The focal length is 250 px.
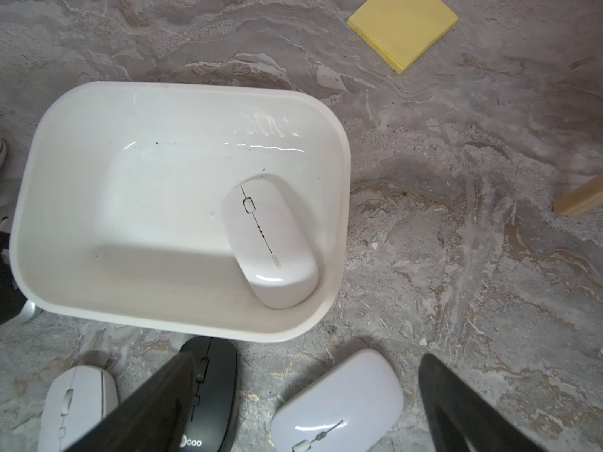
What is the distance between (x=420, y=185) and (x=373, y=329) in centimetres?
13.1

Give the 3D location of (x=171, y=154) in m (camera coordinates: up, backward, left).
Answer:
(0.068, -0.256, 0.130)

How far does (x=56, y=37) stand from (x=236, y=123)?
0.27m

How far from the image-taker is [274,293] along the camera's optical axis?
211 millimetres

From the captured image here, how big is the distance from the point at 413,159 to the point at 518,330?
0.542 ft

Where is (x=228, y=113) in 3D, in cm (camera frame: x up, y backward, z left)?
(9.1, -21.9, 6.3)

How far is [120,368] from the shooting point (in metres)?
0.24

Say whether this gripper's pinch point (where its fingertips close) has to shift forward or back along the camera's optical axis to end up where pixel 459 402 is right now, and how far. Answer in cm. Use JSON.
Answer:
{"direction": "back", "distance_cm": 2.6}

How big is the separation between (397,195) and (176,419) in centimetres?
22.0

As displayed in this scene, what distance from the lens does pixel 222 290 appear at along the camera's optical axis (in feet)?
0.79

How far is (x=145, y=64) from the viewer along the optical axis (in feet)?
0.94

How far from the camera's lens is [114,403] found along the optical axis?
9.13 inches

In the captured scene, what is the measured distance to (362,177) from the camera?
0.24 metres

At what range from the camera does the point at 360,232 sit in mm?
237

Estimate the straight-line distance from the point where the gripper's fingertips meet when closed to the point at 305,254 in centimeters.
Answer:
11.7

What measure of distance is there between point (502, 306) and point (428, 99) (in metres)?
0.19

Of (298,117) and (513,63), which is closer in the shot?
(298,117)

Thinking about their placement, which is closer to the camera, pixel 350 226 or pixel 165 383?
pixel 165 383

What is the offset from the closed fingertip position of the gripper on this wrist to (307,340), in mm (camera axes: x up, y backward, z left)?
(-47, -134, -3)

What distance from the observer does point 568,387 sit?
20.6cm

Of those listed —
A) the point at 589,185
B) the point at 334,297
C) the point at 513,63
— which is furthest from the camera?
the point at 513,63

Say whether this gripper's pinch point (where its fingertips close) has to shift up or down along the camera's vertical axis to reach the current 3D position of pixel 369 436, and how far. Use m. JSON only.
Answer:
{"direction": "down", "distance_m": 0.102}

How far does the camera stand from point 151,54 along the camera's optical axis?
287mm

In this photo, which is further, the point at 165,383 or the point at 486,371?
the point at 486,371

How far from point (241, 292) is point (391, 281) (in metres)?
0.14

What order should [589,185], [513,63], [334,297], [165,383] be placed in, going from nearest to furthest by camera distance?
[165,383] → [334,297] → [589,185] → [513,63]

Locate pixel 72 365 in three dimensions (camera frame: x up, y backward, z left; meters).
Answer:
(-0.125, -0.246, 0.217)
